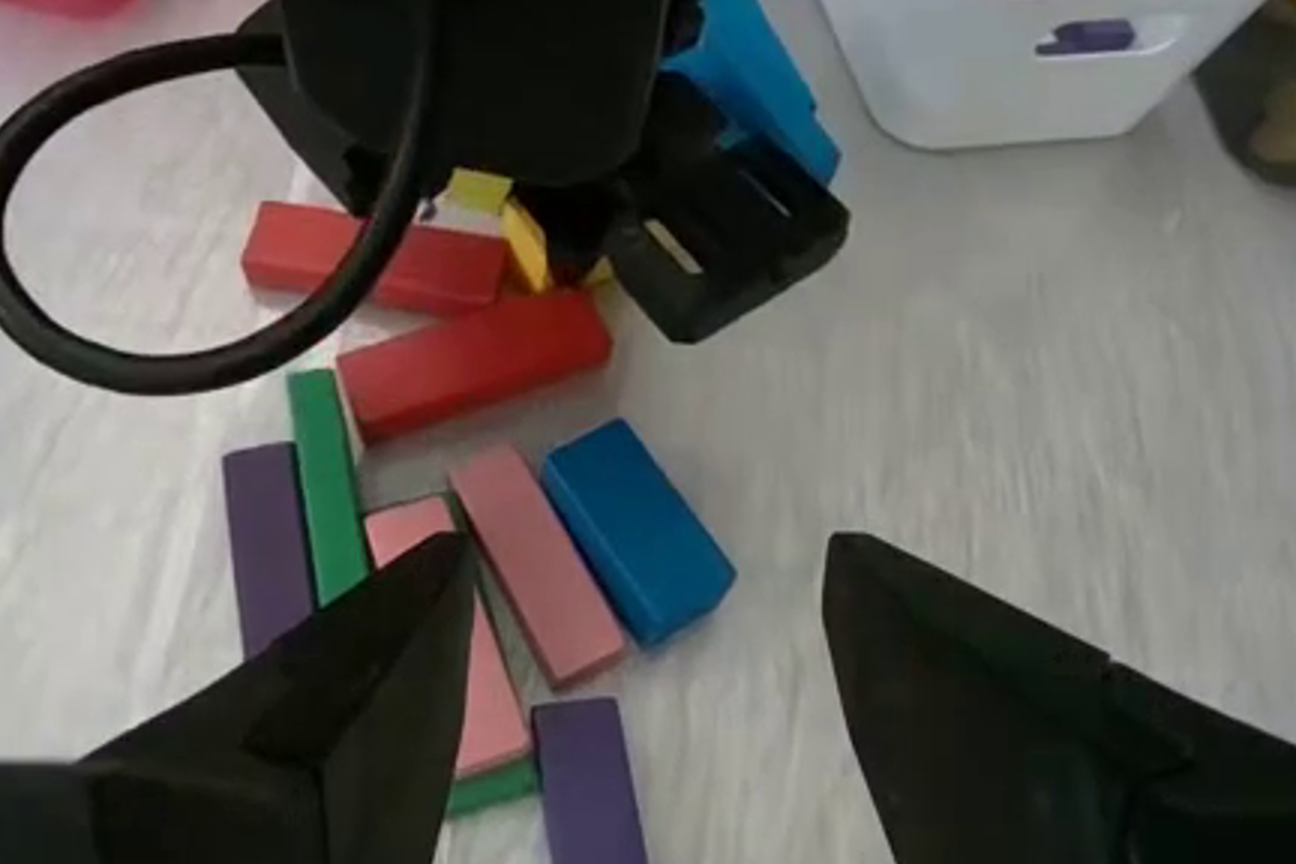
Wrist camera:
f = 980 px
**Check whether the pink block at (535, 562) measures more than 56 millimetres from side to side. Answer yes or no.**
No.

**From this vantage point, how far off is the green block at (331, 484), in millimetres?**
285 millimetres.

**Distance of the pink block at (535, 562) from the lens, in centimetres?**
29.0 centimetres.

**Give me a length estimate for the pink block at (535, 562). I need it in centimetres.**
7.4 centimetres.

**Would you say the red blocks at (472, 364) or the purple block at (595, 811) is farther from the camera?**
The red blocks.

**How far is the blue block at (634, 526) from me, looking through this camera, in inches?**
11.3 inches.

